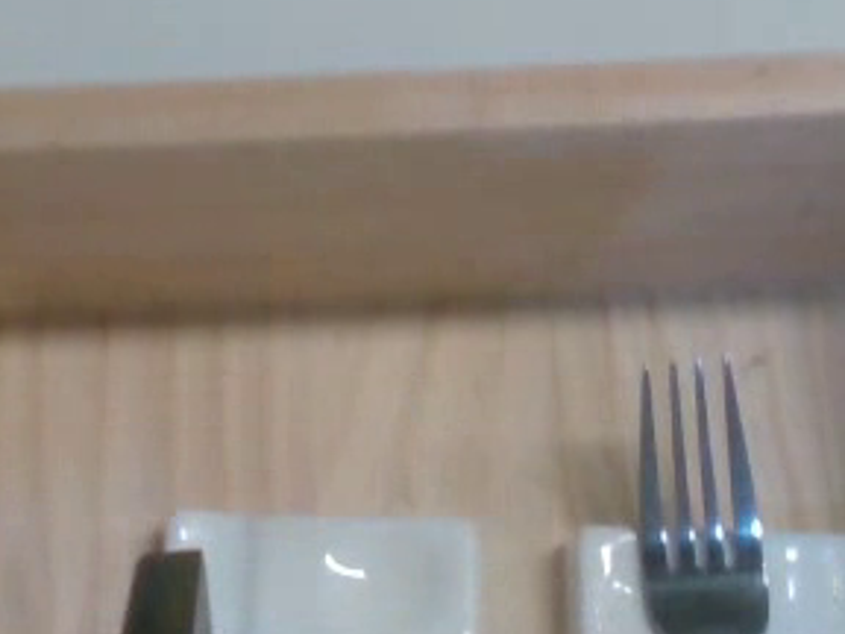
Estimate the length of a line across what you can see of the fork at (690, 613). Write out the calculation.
True size: about 2.6 cm
Opposite edges: (648, 617), (768, 606)
Size in pixels = sqrt((768 - 648)^2 + (617 - 606)^2) = 121 px
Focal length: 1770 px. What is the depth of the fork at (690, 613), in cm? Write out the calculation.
Distance = focal length * true size / size in pixels = 1770 * 2.6 / 121 = 38.0 cm
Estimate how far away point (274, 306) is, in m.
0.447
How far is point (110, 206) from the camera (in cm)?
40.1
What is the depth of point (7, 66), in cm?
51.4
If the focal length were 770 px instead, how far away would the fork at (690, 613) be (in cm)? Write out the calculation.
Distance = focal length * true size / size in pixels = 770 * 2.6 / 121 = 16.5 cm
